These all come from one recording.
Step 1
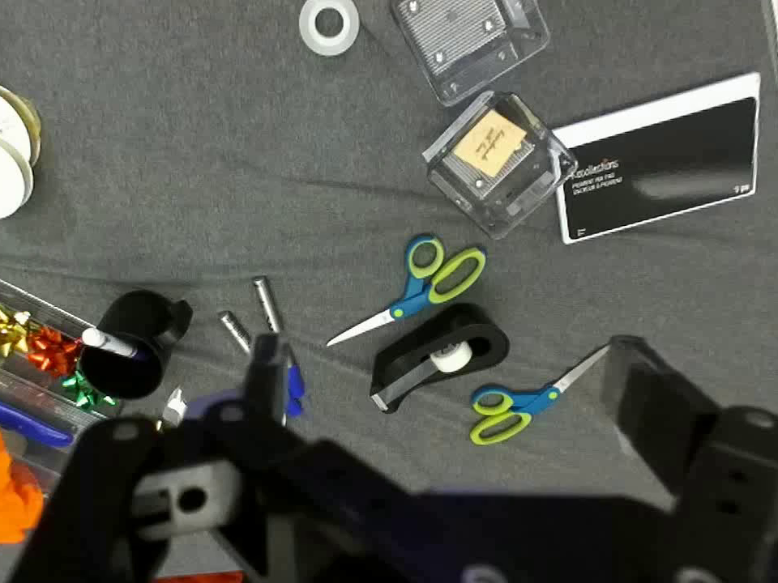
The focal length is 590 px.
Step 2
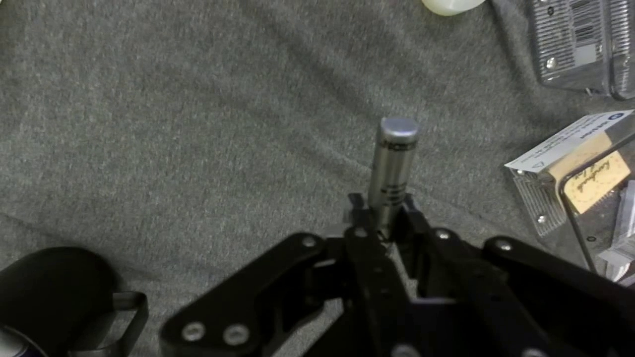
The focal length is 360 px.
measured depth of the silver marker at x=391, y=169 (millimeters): 143
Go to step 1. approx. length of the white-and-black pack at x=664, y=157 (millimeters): 202
